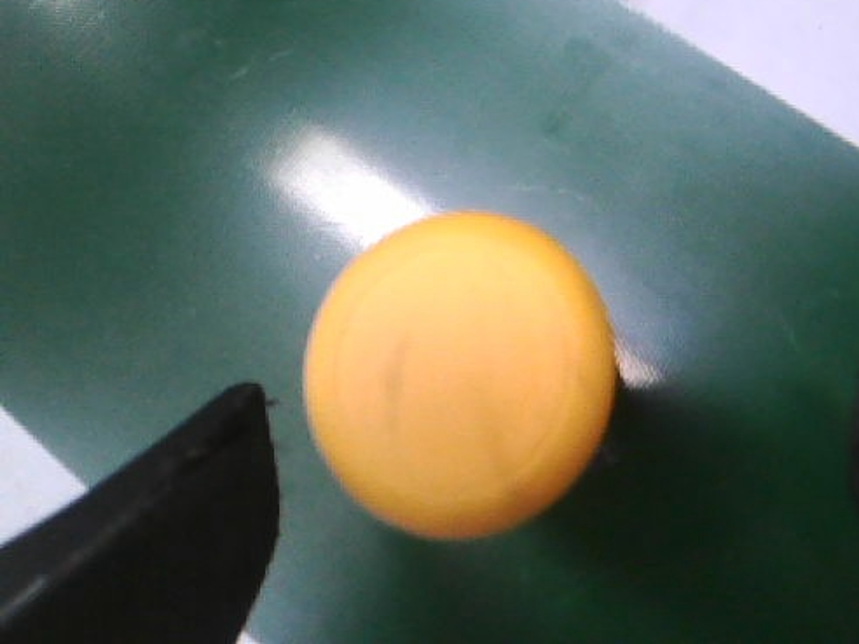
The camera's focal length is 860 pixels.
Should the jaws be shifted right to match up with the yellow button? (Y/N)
N.
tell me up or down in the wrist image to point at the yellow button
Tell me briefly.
Move the hand up.
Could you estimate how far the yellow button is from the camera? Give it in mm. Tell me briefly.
The camera is 101 mm from the yellow button.
